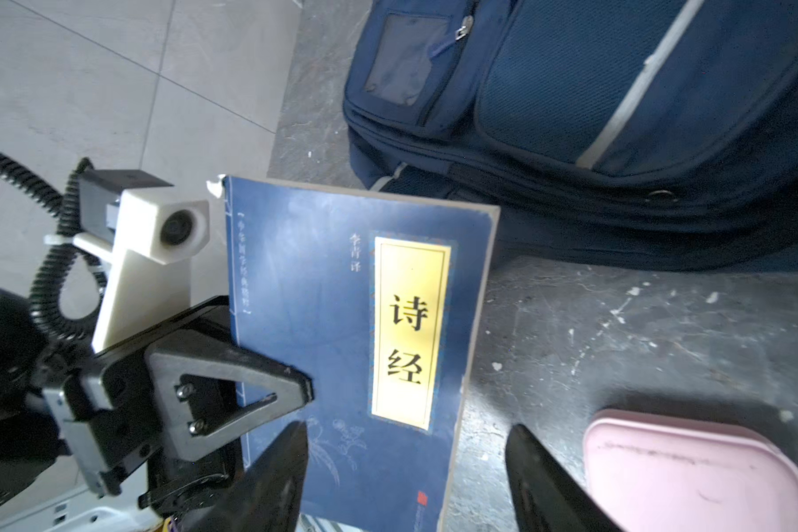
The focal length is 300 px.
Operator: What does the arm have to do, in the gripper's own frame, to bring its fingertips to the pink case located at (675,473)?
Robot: Right: 14.3 centimeters; down: 7.5 centimeters; forward: 3.1 centimeters
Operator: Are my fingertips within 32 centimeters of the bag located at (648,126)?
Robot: Yes
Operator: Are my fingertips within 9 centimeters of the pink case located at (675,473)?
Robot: No
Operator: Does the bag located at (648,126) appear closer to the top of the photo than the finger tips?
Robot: Yes
